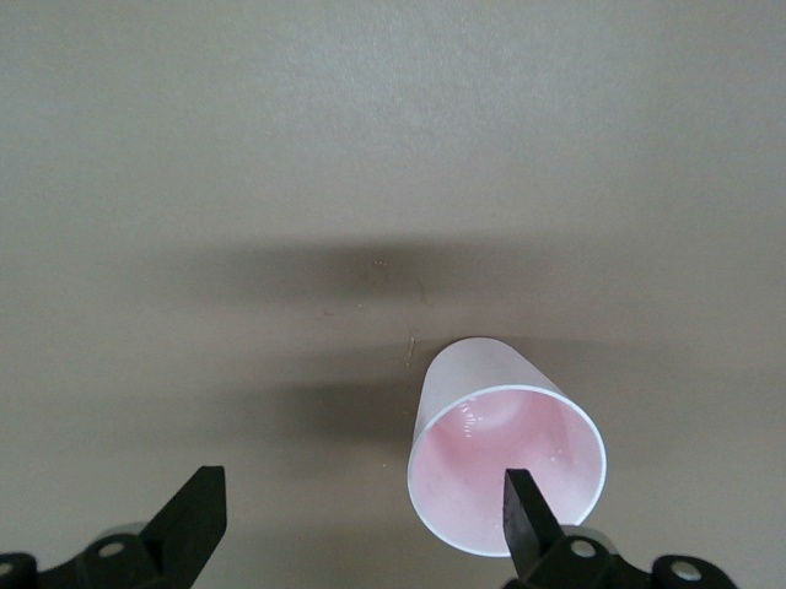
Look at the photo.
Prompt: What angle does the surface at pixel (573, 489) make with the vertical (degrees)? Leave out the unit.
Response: 6

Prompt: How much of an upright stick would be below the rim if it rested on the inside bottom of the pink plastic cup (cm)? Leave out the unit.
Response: 7.5

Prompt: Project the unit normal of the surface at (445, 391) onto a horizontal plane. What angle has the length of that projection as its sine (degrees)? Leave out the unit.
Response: 85

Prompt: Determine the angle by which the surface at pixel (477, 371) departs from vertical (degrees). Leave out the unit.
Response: 6

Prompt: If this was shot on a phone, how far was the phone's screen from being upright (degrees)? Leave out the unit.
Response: 75

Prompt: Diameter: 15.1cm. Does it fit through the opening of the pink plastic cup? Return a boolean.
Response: false

